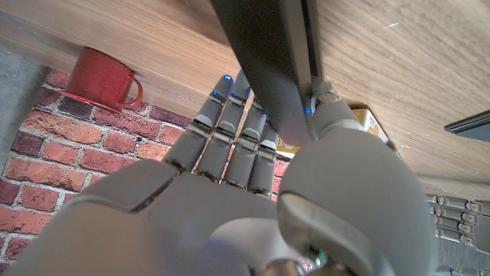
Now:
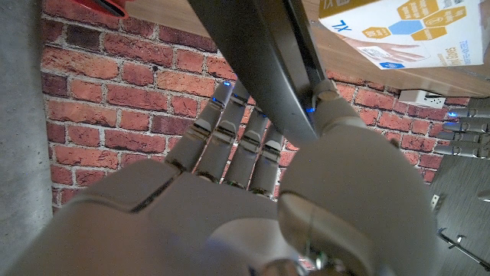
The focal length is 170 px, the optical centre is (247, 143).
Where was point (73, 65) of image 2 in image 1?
[57, 128]
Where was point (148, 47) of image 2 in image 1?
[137, 121]
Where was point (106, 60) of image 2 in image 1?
[93, 127]
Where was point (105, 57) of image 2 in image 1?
[92, 125]
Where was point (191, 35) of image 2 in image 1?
[180, 116]
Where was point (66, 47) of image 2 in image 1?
[56, 112]
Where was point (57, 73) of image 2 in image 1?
[36, 133]
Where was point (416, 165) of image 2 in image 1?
hidden
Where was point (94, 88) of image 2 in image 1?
[70, 151]
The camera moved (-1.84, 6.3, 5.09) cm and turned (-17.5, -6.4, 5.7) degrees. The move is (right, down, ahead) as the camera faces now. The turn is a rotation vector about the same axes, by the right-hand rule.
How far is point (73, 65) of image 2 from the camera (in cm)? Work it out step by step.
Same point in image 1: (57, 128)
Lens distortion: small, but non-square pixels can throw off triangulation
Depth ≈ 51.1 cm
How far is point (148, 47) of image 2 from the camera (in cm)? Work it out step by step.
Same point in image 1: (137, 121)
Lens distortion: small, but non-square pixels can throw off triangulation
Depth ≈ 53.8 cm
